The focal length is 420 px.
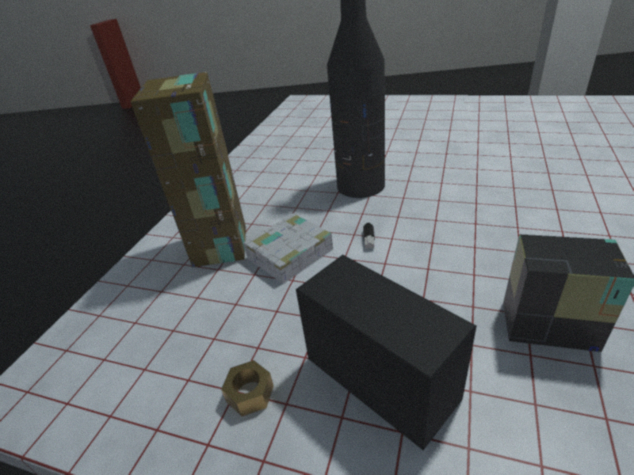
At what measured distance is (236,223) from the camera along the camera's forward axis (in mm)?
512

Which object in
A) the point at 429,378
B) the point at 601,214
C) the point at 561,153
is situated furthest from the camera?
the point at 561,153

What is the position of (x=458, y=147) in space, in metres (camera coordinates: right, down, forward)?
(0.247, -0.157, 0.726)

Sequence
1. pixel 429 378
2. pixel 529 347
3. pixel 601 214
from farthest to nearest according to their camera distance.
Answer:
1. pixel 601 214
2. pixel 529 347
3. pixel 429 378

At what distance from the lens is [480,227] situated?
21.20 inches

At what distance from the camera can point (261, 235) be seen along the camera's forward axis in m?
0.527

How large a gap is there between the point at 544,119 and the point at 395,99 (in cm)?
31.5

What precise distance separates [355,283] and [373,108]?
296mm

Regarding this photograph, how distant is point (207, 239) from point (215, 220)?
31mm

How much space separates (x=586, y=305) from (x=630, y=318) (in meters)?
0.097

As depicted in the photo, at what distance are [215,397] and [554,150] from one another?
0.642m

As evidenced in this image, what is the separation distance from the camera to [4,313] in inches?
57.87

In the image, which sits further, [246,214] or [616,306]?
[246,214]

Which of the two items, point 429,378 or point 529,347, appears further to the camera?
point 529,347

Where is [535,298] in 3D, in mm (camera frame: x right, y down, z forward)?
(187, 52, 355)

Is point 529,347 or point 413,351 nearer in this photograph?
point 413,351

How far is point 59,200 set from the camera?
211.4 centimetres

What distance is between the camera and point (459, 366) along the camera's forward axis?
0.304m

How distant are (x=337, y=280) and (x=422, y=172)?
0.384 m

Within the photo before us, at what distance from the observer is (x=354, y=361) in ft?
1.086

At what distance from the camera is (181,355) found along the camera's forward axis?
1.379 feet

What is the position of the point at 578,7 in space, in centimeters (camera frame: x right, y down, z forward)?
(77.1, -68.0, 122.6)

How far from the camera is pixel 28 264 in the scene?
169.1cm
